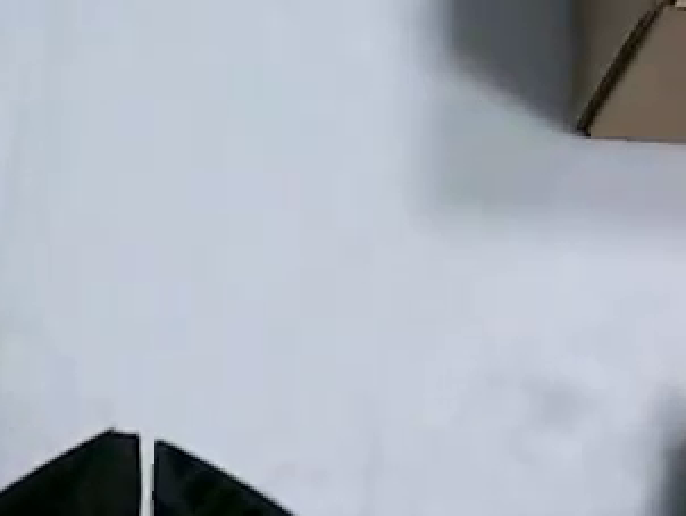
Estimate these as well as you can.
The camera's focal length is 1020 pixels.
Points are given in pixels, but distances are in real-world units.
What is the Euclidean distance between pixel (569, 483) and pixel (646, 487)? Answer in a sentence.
The distance separating pixel (569, 483) and pixel (646, 487) is roughly 1.5 centimeters.
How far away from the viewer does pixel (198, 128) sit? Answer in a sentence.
Pixel (198, 128) has a depth from the camera of 24.5 centimeters.
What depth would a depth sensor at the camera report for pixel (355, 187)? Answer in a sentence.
In camera coordinates, pixel (355, 187) has a depth of 24.1 centimeters.
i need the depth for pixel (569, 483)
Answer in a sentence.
The camera's distance to pixel (569, 483) comes out to 21.3 centimeters.
